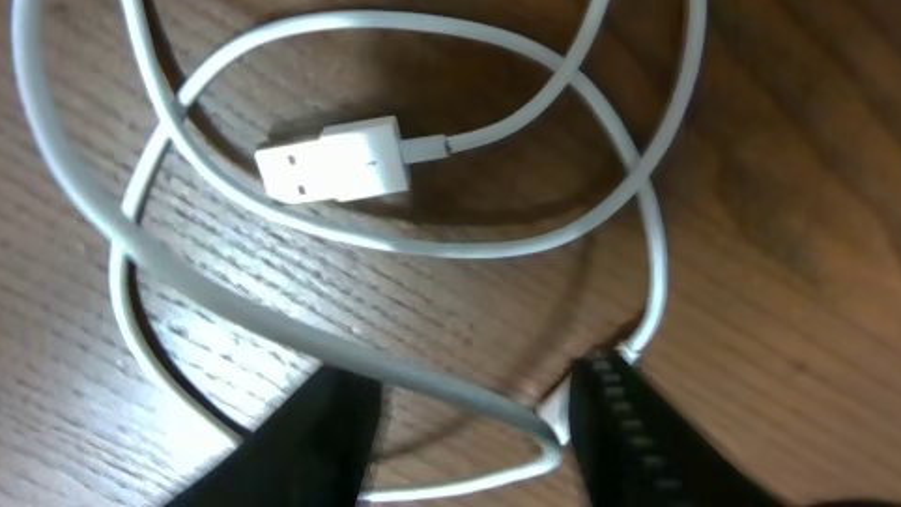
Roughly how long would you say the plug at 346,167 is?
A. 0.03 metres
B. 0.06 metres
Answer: A
